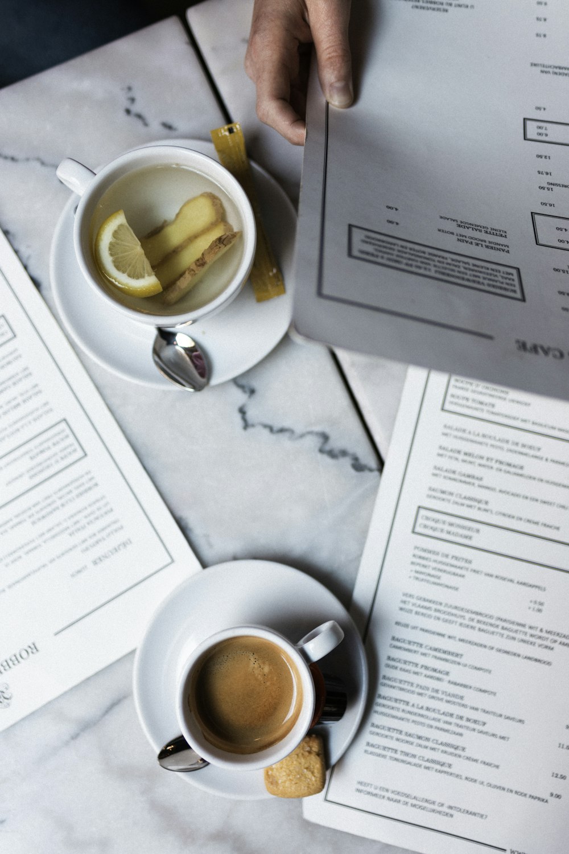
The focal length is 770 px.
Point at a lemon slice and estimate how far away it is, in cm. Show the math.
Location: (124, 258)
Edge pixels: (104, 221), (145, 295)
Size in the image = sqrt((145 - 104)**2 + (295 - 221)**2) = 85 px
Actual size ~ 5.1 cm
Distance = focal length * actual size / size in the image = 770 * 5.1 / 85 = 46.2 cm
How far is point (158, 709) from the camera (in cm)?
49.4
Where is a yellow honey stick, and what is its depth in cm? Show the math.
Location: (243, 173)
Edge pixels: (226, 126), (272, 296)
Size in the image = sqrt((272 - 226)**2 + (296 - 126)**2) = 176 px
Actual size ~ 11.3 cm
Distance = focal length * actual size / size in the image = 770 * 11.3 / 176 = 49.4 cm
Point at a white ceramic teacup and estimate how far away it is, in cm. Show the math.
Location: (148, 210)
Edge pixels: (67, 159), (238, 292)
Size in the image = sqrt((238 - 67)**2 + (292 - 159)**2) = 217 px
Actual size ~ 13.2 cm
Distance = focal length * actual size / size in the image = 770 * 13.2 / 217 = 46.8 cm
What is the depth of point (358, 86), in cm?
42.5
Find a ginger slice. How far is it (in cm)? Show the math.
Location: (182, 226)
Edge pixels: (145, 254), (219, 198)
Size in the image = sqrt((219 - 145)**2 + (254 - 198)**2) = 93 px
Actual size ~ 5.8 cm
Distance = focal length * actual size / size in the image = 770 * 5.8 / 93 = 48.0 cm
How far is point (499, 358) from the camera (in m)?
0.33
